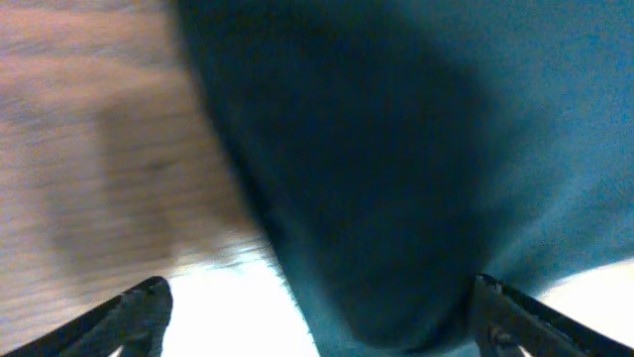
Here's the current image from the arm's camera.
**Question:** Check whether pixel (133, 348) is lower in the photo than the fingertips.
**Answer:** Yes.

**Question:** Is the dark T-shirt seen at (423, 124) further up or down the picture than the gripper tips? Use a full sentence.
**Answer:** The dark T-shirt seen at (423, 124) is further up in the picture.

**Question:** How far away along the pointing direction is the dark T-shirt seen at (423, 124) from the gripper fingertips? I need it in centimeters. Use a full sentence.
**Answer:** Looking down the gripper's axis, the fingertips are behind the dark T-shirt seen at (423, 124) by 4.6 centimeters.

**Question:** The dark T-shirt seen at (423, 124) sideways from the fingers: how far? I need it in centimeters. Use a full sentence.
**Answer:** For the fingers to line up with the dark T-shirt seen at (423, 124), the hand should shift 3.9 centimeters to the right.

